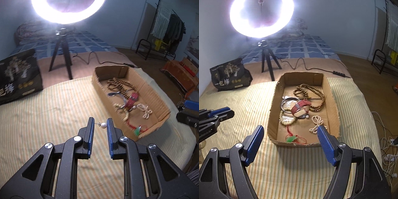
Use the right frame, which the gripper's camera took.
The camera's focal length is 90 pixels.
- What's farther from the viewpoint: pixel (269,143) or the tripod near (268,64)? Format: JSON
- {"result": "tripod near (268,64)"}
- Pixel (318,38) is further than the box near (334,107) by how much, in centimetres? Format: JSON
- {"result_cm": 87.6}
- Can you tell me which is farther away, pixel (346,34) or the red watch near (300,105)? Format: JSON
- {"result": "pixel (346,34)"}
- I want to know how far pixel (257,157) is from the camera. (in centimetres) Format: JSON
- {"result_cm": 21.0}
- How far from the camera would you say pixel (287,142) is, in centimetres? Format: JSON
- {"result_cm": 23.7}
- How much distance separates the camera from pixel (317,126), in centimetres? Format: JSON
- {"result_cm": 26.2}
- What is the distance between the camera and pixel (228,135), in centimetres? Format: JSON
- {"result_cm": 24.7}
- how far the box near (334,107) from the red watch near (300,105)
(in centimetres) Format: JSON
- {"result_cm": 9.8}
